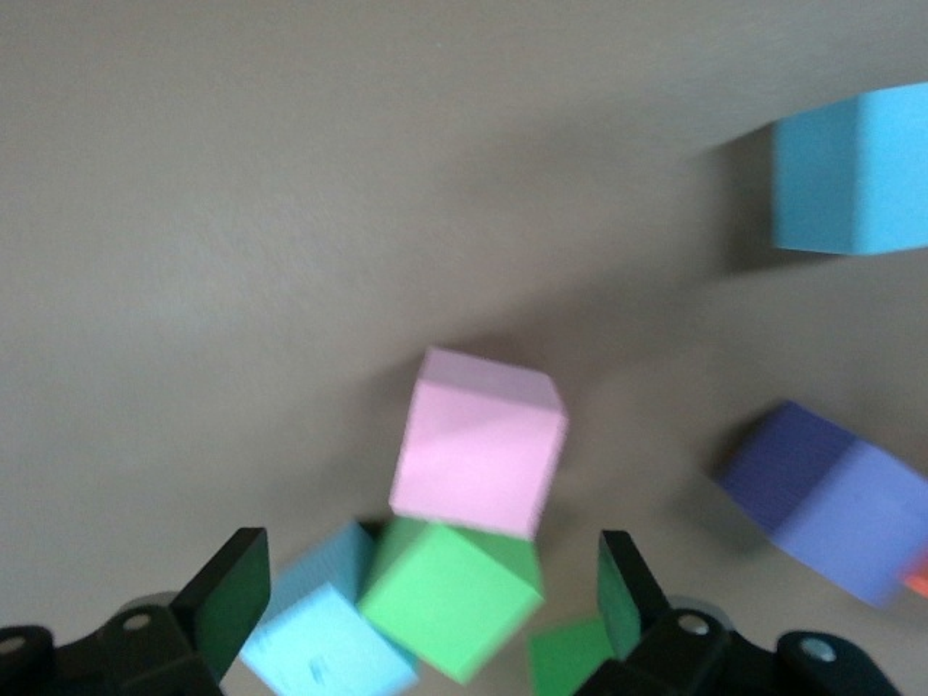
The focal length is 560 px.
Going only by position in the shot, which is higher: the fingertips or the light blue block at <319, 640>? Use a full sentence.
The fingertips are higher in the shot.
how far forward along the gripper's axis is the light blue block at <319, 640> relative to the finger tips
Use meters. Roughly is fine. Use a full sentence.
Measured along the approach axis, the fingertips are short of the light blue block at <319, 640> by 0.09m.
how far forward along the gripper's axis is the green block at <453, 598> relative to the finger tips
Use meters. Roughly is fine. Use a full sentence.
Measured along the approach axis, the fingertips are short of the green block at <453, 598> by 0.09m.
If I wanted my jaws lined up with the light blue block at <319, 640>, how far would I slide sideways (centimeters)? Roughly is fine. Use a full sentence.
Laterally, the light blue block at <319, 640> lies away from the gripper tips by 6cm to the left.
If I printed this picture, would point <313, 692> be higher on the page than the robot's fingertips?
No.
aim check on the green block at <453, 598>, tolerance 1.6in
No
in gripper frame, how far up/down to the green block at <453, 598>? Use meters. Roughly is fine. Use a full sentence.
The gripper's vertical error to the green block at <453, 598>, expressed in its own frame, is 0.06m down.
